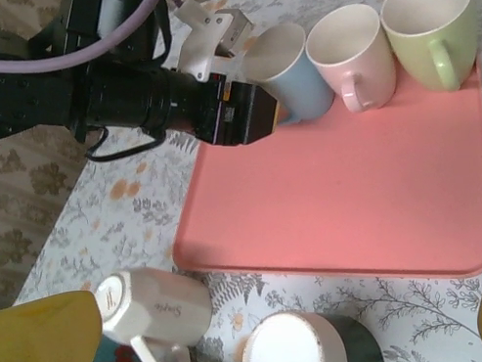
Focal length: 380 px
How far forward of the tool tip is the blue mug, along the tool axis? Tell me briefly. Answer: The blue mug: 34.1 cm.
how much to nudge the hand left or right for the blue mug
Tell me briefly. Answer: Close to 1.0 cm right.
Does the pink tray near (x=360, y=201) appear on the left or right relative to the tool tip? Tell me briefly. Answer: Right.
If the hand keeps moving straight where it points, how far until the fingertips are level with the pink tray? Tell me briefly. Answer: Close to 27.9 cm.
